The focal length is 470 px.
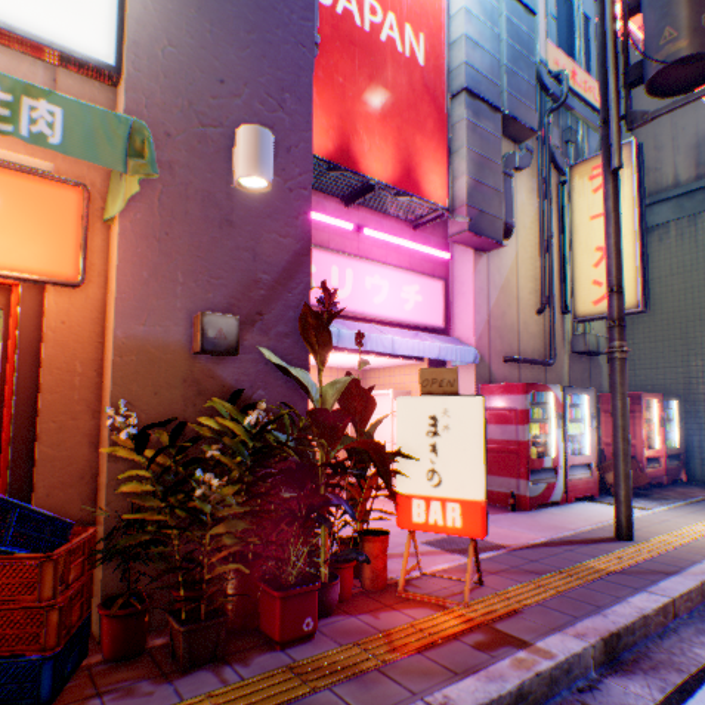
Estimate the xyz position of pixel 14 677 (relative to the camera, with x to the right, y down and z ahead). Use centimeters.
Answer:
(-189, 182, 251)

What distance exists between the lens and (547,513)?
738 centimetres

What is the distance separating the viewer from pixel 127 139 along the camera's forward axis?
2.75m

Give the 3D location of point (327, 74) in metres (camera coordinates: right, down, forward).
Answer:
(-0.35, -3.82, 6.78)

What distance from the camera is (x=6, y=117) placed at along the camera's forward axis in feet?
7.92

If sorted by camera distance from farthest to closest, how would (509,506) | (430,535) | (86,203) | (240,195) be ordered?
(509,506) > (430,535) > (240,195) > (86,203)

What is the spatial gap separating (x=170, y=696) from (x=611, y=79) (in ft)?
26.3

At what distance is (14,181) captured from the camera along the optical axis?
3.21 m

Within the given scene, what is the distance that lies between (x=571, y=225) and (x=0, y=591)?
11.0 metres

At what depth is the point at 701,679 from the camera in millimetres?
3047

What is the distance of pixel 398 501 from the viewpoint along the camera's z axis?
4.23m

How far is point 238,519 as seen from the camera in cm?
277

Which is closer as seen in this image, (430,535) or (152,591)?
(152,591)

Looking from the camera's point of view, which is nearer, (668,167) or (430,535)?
(430,535)

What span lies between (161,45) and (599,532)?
7088 millimetres

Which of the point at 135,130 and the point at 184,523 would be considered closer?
the point at 135,130

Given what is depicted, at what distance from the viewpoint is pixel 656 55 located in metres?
5.87

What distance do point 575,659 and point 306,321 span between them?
2885 mm

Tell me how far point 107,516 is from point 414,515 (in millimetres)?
2467

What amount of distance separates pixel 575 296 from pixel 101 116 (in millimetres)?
9577

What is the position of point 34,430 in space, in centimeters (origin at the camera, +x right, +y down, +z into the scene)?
(-220, 55, 321)

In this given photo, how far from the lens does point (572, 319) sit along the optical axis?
396 inches

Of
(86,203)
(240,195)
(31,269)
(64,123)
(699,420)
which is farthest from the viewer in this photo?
(699,420)
